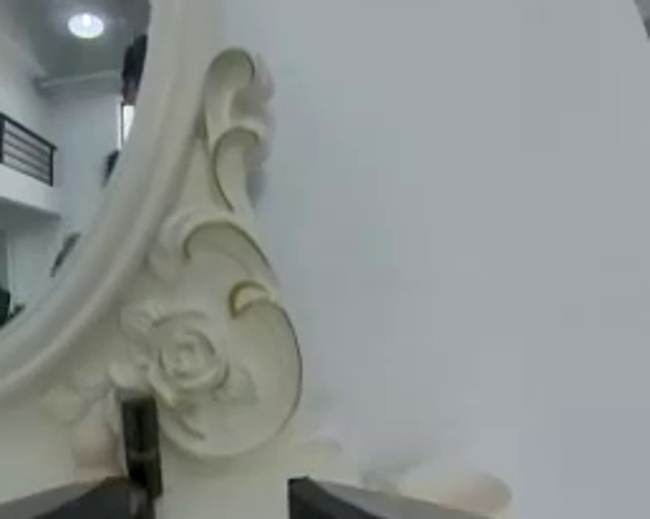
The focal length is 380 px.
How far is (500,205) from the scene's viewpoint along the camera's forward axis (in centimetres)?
38.4

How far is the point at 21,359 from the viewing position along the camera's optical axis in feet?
0.735

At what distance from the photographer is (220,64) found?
0.865 feet

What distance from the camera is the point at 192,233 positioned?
25.9 centimetres

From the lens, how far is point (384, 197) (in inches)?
13.87

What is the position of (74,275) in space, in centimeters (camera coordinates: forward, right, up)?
(23.7, -18.2, -0.9)

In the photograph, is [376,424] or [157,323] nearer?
[157,323]

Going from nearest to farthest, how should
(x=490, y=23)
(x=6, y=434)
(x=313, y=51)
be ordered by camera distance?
(x=6, y=434) → (x=313, y=51) → (x=490, y=23)

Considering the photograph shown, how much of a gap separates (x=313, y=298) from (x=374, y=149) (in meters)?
0.143

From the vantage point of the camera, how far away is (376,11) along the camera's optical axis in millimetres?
357

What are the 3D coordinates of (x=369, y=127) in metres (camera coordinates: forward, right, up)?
(0.349, 0.042, 0.118)

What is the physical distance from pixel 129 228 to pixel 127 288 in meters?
0.047

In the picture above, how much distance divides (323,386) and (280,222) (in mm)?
152

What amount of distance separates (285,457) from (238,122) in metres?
0.259

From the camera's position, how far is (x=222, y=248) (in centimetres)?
26.9

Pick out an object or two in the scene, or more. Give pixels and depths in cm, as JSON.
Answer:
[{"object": "dark bottle", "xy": [139, 432], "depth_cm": 21.7}]

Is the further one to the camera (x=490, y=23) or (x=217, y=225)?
(x=490, y=23)

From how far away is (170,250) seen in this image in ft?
0.857
